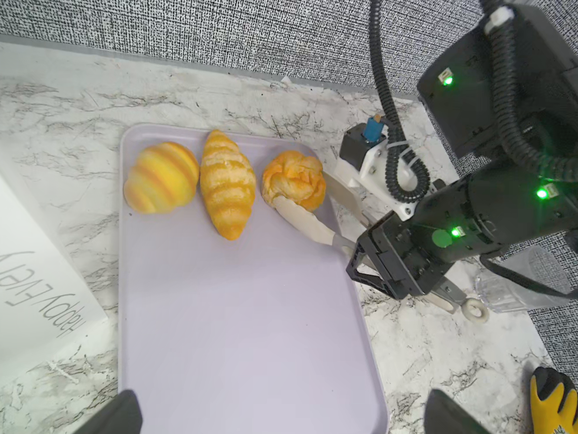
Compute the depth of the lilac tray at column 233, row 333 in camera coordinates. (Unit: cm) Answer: 29.9
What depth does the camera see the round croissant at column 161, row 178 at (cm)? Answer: 30.0
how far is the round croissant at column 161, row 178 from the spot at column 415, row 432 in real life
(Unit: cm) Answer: 39.4
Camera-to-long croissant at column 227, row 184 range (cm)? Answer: 33.1
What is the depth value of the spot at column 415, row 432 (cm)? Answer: 33.2
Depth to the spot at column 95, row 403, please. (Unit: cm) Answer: 23.2
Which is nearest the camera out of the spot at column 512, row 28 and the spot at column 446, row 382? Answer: spot at column 512, row 28
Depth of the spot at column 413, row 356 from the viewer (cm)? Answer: 37.8
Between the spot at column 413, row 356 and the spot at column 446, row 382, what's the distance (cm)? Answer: 5.7
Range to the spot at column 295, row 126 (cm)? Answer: 48.5
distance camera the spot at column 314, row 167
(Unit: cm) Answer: 39.0
